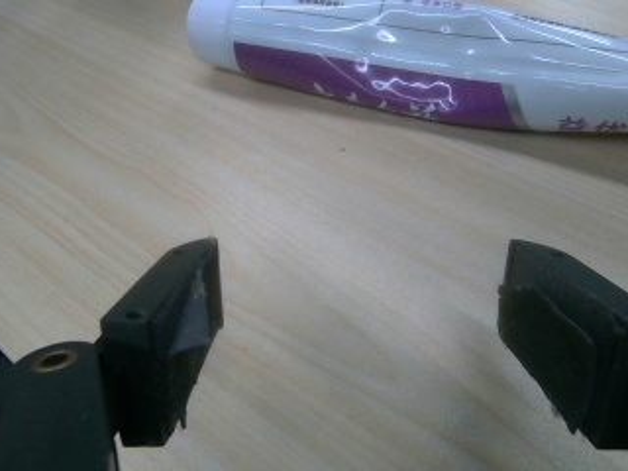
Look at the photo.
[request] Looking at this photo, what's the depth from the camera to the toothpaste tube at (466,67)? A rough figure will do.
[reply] 14 centimetres or so.
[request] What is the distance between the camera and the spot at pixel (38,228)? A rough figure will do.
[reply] The depth is 16 centimetres.
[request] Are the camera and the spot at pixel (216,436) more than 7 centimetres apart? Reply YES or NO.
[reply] YES
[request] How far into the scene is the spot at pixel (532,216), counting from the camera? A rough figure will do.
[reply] About 13 centimetres from the camera.
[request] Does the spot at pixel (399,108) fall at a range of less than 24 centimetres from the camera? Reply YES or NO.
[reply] YES
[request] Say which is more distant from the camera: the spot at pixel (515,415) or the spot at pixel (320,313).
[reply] Farther: the spot at pixel (320,313)
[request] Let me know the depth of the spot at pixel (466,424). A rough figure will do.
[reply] Roughly 11 centimetres.
